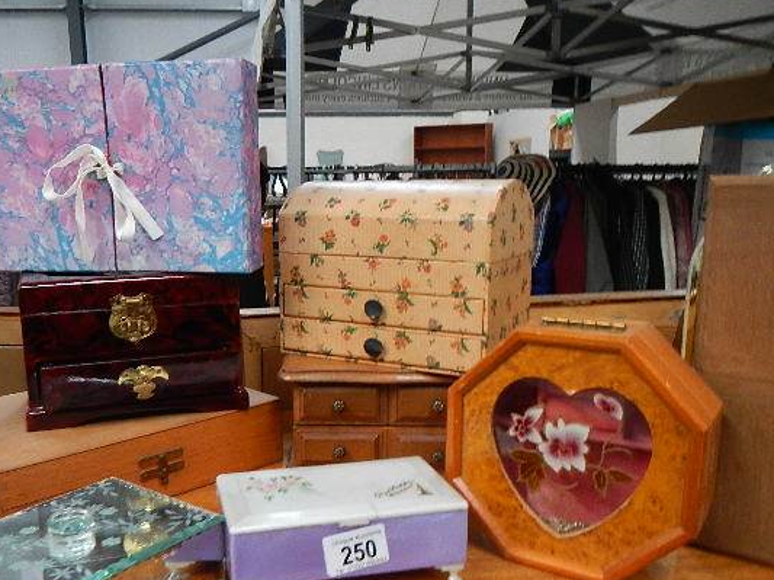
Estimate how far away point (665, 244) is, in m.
2.570
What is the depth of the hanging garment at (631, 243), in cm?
258.6
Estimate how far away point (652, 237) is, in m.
2.613
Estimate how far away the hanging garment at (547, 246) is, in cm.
258.4
